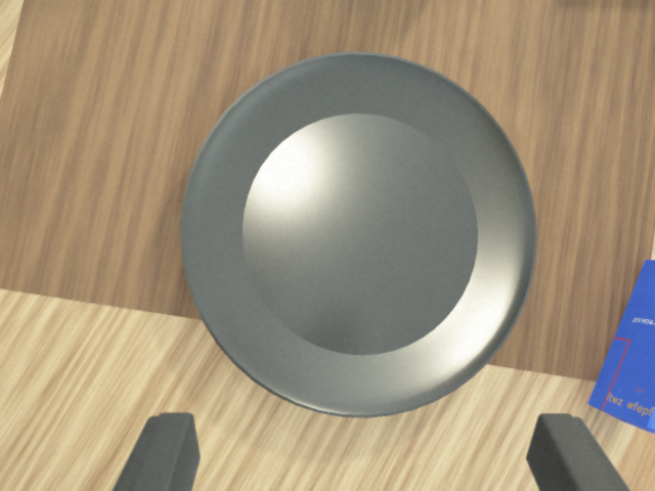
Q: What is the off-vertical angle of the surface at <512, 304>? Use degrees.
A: About 65 degrees.
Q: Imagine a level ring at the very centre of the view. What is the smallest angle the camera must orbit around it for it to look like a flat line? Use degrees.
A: About 80 degrees.
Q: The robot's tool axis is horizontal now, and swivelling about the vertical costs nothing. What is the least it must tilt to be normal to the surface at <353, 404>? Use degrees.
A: About 66 degrees.
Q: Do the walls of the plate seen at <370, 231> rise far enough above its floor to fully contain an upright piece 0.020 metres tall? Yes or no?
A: No.
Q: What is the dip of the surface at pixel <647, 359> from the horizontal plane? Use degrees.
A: About 90 degrees.
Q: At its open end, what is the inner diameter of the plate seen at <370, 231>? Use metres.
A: About 0.173 metres.
